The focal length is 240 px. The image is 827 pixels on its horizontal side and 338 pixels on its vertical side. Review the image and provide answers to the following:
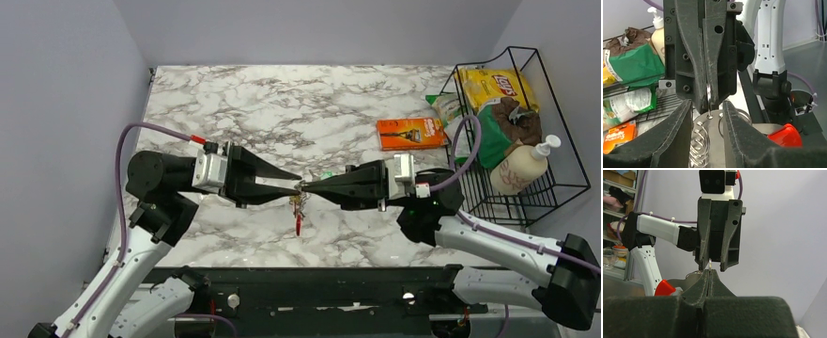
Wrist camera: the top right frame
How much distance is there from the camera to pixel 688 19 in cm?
20.7

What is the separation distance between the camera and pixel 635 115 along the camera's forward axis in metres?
0.758

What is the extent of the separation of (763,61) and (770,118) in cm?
18.0

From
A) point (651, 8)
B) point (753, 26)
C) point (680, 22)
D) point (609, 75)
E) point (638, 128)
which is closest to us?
point (680, 22)

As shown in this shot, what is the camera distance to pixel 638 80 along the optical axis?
681 millimetres

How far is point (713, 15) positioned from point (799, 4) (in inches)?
26.70

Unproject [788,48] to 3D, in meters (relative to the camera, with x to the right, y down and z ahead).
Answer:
(0.271, -0.132, 0.863)

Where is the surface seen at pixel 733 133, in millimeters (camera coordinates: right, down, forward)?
(7, 19, 92)

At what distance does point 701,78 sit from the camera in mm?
172

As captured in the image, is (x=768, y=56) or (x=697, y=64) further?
(x=768, y=56)

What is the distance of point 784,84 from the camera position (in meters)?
0.560

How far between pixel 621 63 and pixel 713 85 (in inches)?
21.19

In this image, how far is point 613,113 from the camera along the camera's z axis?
0.746m

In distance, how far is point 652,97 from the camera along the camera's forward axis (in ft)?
2.458

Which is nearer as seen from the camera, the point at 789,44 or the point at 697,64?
the point at 697,64

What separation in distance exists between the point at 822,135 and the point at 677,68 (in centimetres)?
47.3

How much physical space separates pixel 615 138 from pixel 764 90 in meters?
0.481

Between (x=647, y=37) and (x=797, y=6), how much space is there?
50.9cm

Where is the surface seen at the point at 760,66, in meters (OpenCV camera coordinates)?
(0.108, -0.041, 0.561)

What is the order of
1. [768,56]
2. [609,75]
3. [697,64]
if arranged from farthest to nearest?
1. [609,75]
2. [768,56]
3. [697,64]

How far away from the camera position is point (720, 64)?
0.225 m

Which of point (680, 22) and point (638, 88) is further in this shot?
point (638, 88)

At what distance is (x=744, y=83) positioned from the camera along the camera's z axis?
79.7 cm
